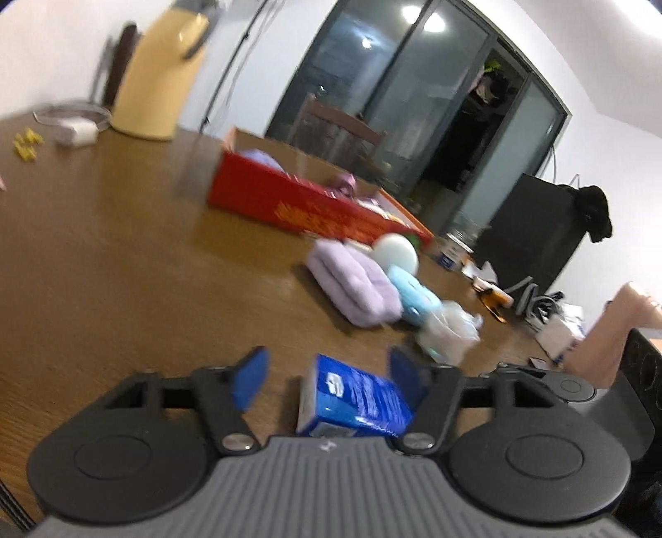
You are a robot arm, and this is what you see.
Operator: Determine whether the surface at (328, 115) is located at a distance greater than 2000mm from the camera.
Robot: No.
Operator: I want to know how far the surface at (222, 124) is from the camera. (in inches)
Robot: Approximately 68.2in.
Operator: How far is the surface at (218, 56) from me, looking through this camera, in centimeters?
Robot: Approximately 145.9cm.
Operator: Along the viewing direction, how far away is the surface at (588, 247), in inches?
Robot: Approximately 76.9in.
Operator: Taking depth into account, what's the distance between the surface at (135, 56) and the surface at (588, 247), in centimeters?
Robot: Approximately 302.2cm.
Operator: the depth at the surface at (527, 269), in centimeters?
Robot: Approximately 63.0cm.
